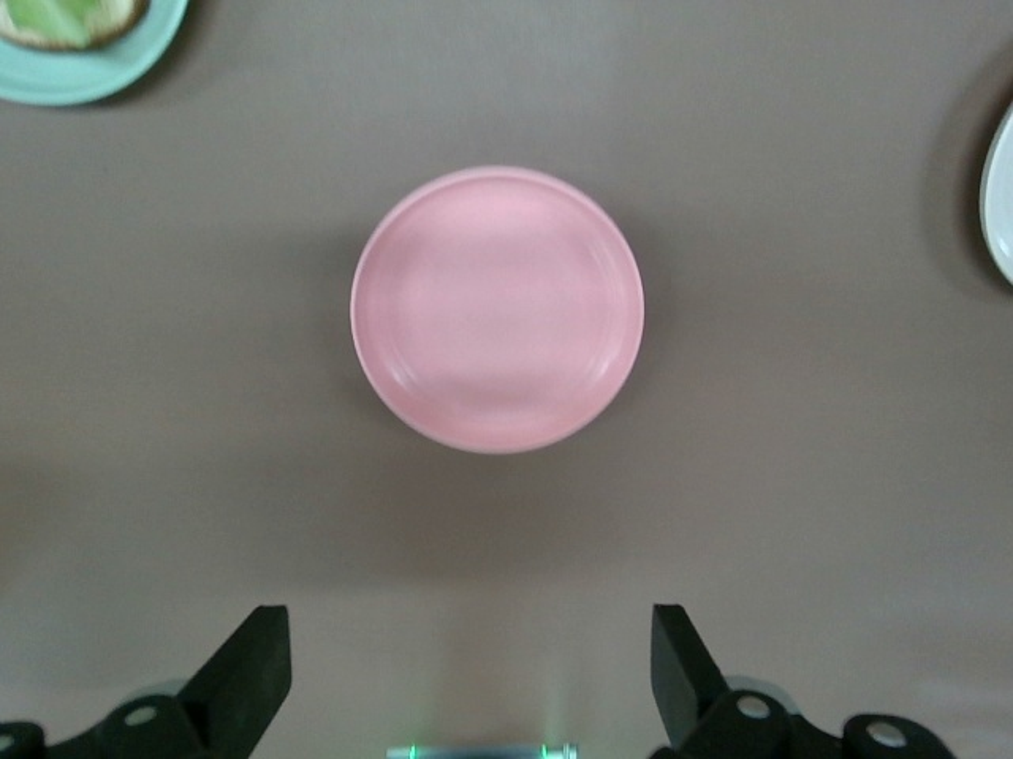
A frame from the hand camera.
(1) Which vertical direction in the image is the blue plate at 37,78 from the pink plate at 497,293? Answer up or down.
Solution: up
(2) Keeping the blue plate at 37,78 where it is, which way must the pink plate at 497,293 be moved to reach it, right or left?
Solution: left
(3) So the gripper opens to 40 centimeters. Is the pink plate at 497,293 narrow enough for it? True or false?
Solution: true
